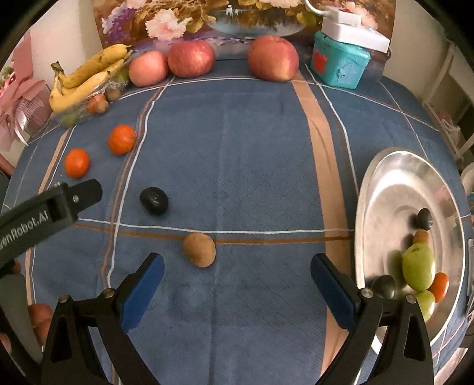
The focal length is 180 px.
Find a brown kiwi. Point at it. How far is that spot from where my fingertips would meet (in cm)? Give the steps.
Where the fingertips would meet: pixel (237, 253), depth ~ 12.9 cm
Brown kiwi: pixel (198, 250), depth ~ 12.2 cm
Forward = object depth - fingertip depth = 12.2 - 12.9 = -0.7 cm
Right of the fingertips ~ -2.7 cm
Down from the fingertips ~ -0.4 cm
Total distance = sqrt(forward**2 + right**2 + down**2) = sqrt((-0.7)**2 + (-2.7)**2 + (-0.4)**2) = 2.8 cm
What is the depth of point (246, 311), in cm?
12.0
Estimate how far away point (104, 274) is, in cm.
13.0
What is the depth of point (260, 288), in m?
0.126
